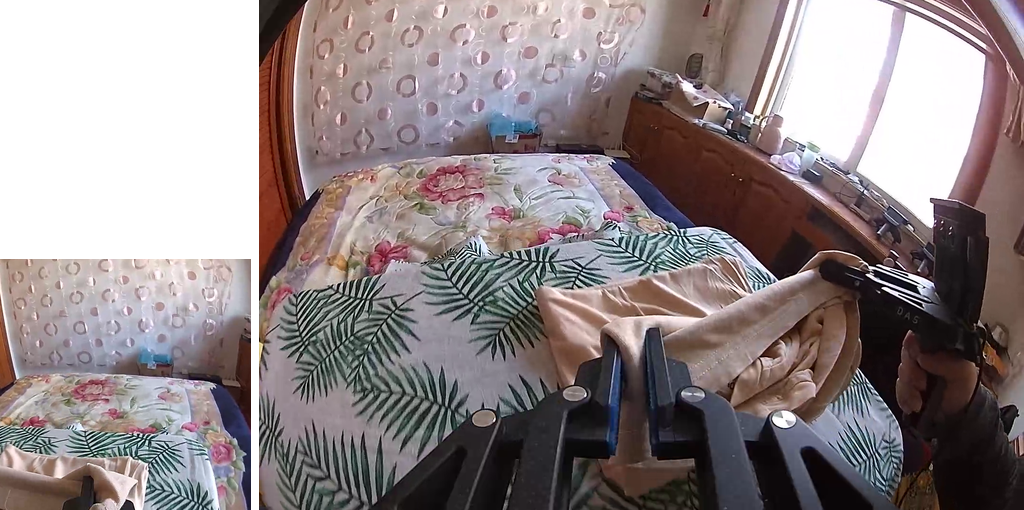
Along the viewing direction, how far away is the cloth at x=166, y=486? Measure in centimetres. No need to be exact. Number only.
26

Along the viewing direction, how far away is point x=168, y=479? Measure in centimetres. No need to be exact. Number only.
27

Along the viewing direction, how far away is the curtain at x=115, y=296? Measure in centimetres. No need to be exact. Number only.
182

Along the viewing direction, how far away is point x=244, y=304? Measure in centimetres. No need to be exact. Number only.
168

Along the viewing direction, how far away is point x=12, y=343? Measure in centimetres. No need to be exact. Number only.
208

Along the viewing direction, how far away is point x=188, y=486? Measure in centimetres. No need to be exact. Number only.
26

